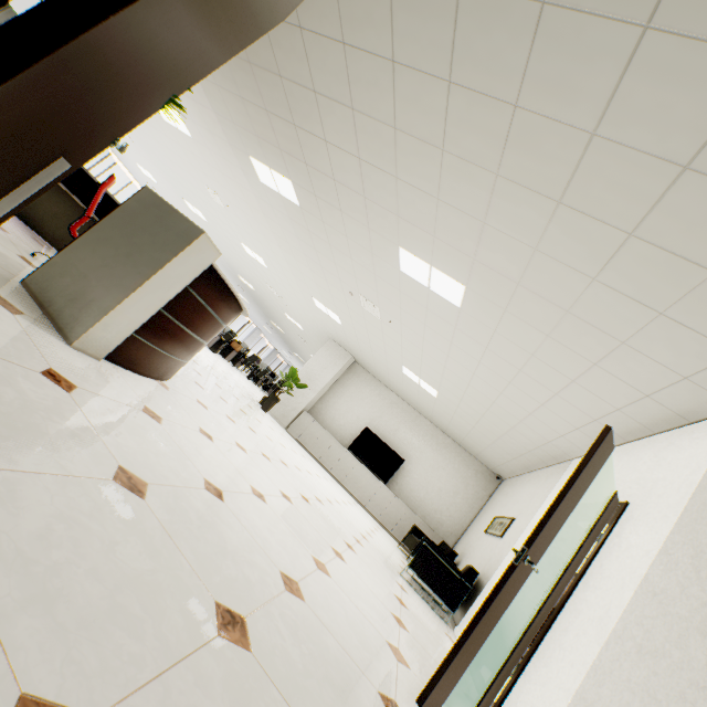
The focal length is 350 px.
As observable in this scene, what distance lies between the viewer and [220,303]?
3344mm

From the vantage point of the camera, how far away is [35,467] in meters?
1.20

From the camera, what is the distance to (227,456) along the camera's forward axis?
3145 mm

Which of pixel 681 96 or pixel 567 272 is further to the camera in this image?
pixel 567 272

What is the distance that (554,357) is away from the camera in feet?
12.7

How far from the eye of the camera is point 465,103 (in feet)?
8.00

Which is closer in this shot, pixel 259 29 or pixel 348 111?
pixel 259 29

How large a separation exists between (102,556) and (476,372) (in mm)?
5239

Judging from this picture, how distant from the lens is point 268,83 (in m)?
3.80

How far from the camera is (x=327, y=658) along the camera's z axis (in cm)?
164

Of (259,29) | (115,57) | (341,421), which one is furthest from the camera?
(341,421)

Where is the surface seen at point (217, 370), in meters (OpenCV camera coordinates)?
(-3.51, 0.44, 9.09)

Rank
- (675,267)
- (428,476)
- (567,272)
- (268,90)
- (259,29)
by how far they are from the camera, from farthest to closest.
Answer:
(428,476)
(268,90)
(567,272)
(675,267)
(259,29)

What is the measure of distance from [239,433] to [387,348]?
4251 mm

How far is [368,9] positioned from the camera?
7.96ft

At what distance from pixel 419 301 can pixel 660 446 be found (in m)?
3.11

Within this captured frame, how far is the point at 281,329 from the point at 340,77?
15.9 metres

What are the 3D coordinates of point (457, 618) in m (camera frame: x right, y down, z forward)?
(1.48, 3.76, 5.02)

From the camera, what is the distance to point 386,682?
6.28 ft

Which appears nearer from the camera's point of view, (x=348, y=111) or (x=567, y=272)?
(x=567, y=272)

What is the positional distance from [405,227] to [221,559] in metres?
3.57

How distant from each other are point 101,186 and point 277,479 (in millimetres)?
3628

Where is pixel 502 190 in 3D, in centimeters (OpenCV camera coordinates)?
(116, -127, 275)
